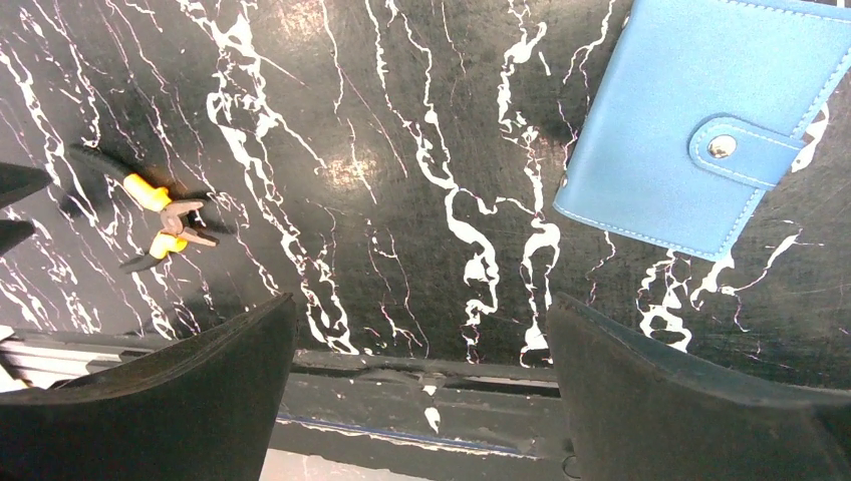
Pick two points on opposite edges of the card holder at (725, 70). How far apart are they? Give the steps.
True size: about 8.0 cm
Opposite edges: (606, 71), (800, 150)
Size in pixels = sqrt((800 - 606)^2 + (150 - 71)^2) = 209 px
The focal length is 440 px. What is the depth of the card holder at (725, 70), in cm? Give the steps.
Distance = focal length * true size / size in pixels = 440 * 8.0 / 209 = 16.8 cm
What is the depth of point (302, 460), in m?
0.476
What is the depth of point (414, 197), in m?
0.264
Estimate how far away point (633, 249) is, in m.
0.232
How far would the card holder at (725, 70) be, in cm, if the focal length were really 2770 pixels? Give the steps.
Distance = focal length * true size / size in pixels = 2770 * 8.0 / 209 = 106.0 cm
